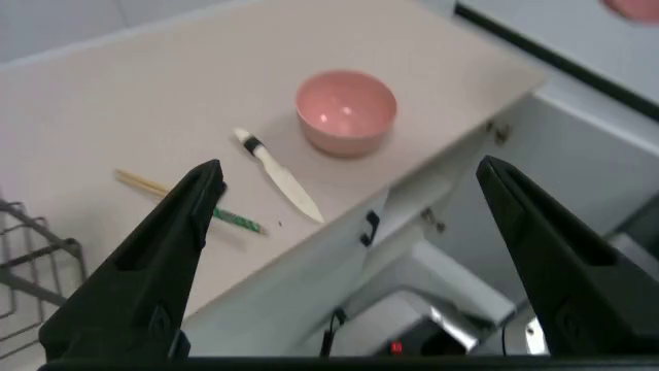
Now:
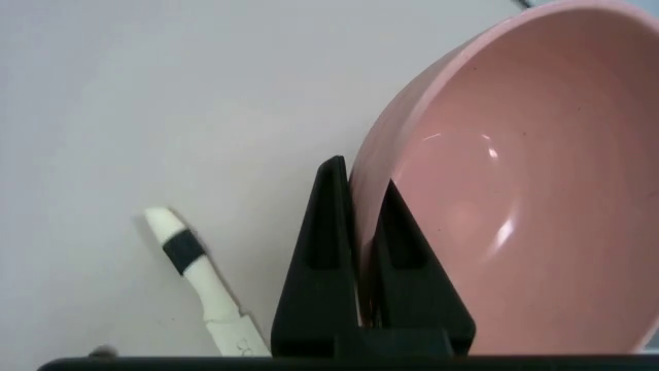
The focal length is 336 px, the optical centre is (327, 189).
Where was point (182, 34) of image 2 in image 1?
[242, 57]
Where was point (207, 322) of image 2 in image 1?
[267, 170]
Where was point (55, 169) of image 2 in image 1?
[186, 118]
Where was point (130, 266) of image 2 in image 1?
[226, 153]
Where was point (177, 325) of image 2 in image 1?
[251, 175]
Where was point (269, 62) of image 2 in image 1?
[290, 65]
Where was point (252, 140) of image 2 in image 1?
[284, 100]
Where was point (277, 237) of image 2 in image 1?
[300, 140]
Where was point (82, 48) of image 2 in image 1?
[192, 68]
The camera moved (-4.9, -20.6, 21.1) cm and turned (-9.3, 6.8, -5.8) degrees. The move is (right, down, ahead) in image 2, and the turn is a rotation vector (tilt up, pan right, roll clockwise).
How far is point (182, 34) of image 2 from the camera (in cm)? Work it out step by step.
Match in image 1: (242, 57)
Lens distortion: small
Without the rotation = (242, 57) rotated by (9.3, -6.8, 5.8) degrees = (207, -29)
Parallax in y = -29 - 34 = -63 px
Pixels from centre = -29 - 189 = -218 px
Depth = (focal length * move down - pixels from centre * move ahead) / parallax = (336 * (-20.6) - (-218) * 21.1) / (-63) = (-6921.6 - (-4599.8)) / (-63) = -2321.8 / (-63) = 36.9 cm
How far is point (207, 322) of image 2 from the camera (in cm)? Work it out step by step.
Match in image 1: (267, 170)
Lens distortion: small
Without the rotation = (267, 170) rotated by (9.3, -6.8, 5.8) degrees = (228, 104)
Parallax in y = 104 - 322 = -218 px
Pixels from centre = 104 - 189 = -85 px
Depth = (focal length * move down - pixels from centre * move ahead) / parallax = (336 * (-20.6) - (-85) * 21.1) / (-218) = (-6921.6 - (-1793.5)) / (-218) = -5128.1 / (-218) = 23.5 cm
